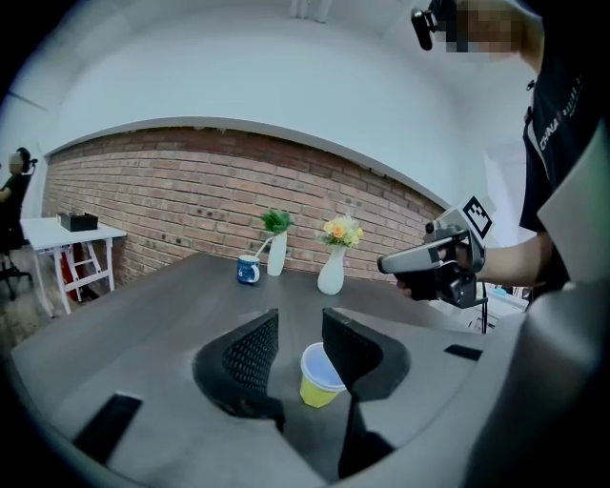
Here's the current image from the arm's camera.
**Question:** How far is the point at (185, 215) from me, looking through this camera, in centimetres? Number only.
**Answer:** 65.5

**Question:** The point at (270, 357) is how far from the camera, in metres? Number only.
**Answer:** 0.088

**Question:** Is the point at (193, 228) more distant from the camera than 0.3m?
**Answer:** Yes.

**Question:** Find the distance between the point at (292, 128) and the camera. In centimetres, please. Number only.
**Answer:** 57.2

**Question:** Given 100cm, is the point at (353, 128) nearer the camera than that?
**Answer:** Yes.

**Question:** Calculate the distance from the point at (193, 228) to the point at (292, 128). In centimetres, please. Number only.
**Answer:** 72.0

